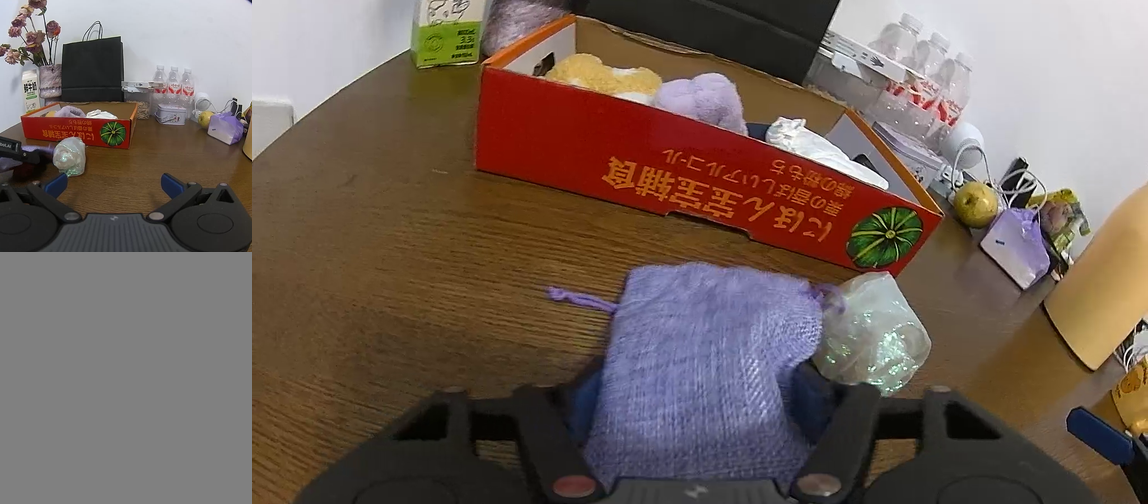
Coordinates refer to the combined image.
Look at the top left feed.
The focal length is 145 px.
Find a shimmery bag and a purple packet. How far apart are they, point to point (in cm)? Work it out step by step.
Shimmery bag: pixel (70, 153), depth ~ 21.6 cm
Purple packet: pixel (225, 130), depth ~ 34.6 cm
Offset across the image ~ 41.1 cm
Depth offset = 34.6 - 21.6 = 13.0 cm
Total distance = sqrt(offset across the image**2 + depth offset**2) = sqrt(41.1**2 + 13.0**2) = 43.1 cm
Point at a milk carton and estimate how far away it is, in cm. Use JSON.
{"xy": [31, 91], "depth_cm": 52.7}
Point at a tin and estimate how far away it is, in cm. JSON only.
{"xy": [171, 116], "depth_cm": 48.9}
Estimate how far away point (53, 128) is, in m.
0.346
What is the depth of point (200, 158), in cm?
28.3
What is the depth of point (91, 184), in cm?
22.1
